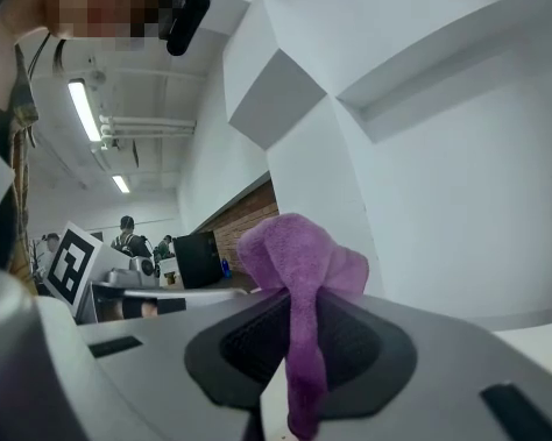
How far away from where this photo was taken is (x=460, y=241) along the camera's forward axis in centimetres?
35.7

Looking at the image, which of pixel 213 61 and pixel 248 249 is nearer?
pixel 248 249

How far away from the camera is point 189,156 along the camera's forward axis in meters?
2.828

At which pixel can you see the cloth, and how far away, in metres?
[296,277], 0.103 metres

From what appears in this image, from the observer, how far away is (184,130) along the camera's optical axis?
246.5cm

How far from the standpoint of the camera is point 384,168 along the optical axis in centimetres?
51.7

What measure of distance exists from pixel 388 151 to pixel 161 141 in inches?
157.01

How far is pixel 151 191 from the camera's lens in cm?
496.1

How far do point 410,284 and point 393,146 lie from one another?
499 mm

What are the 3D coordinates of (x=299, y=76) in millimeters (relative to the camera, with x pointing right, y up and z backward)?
(61, 442, -434)

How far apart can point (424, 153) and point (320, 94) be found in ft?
1.240

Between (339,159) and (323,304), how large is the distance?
0.461m

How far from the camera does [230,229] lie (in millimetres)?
1986

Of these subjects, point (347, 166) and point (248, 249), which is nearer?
point (248, 249)

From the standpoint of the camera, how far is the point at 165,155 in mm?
3565

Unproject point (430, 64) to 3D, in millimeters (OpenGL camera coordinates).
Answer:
(444, 458, -278)

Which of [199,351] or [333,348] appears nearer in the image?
[199,351]

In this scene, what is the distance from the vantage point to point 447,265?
1.304 feet
